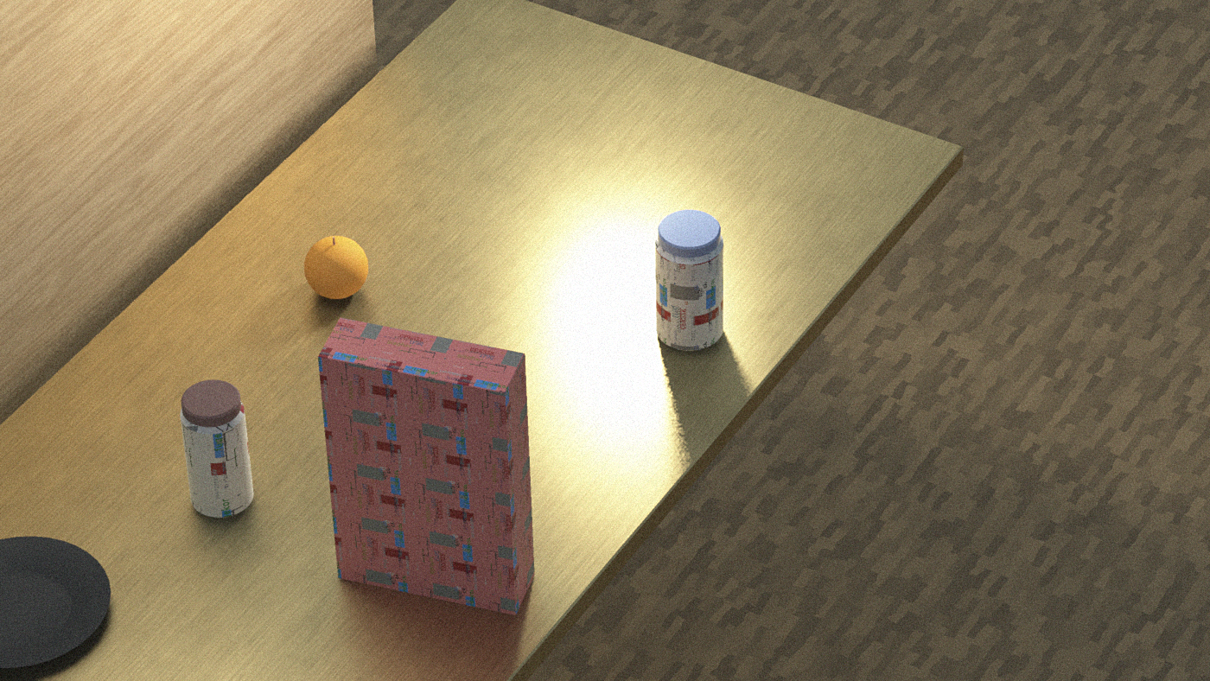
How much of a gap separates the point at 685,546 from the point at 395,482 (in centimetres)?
145.7

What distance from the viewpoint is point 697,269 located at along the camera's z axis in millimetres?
3836

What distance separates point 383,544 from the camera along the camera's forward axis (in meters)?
3.607

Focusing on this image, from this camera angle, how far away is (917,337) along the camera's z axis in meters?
5.285

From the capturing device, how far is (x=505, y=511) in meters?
3.523

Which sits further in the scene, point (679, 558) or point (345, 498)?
point (679, 558)

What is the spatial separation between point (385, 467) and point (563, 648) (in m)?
1.320

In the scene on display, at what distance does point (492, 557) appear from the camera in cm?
357.0

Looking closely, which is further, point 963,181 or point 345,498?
point 963,181

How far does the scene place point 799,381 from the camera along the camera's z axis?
5.216m

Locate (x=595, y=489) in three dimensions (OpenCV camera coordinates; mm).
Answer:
(-10, 154, 3752)

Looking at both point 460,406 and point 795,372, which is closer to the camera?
point 460,406

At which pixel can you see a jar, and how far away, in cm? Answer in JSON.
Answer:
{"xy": [216, 448], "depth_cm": 366.1}

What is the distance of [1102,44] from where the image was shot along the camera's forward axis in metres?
5.827

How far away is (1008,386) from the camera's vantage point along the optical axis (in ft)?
17.057

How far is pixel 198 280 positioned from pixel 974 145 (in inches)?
75.64

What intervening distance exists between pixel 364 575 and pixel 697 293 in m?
0.494

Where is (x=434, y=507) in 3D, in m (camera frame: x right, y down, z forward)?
(-0.167, 0.164, 3.550)
